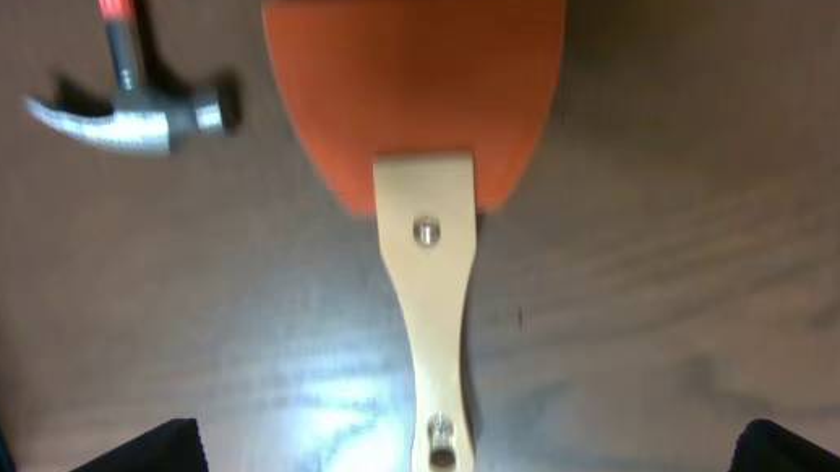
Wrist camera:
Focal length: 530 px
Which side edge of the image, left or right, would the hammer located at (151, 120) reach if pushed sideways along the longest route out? right
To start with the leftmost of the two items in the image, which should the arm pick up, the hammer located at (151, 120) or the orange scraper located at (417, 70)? the hammer
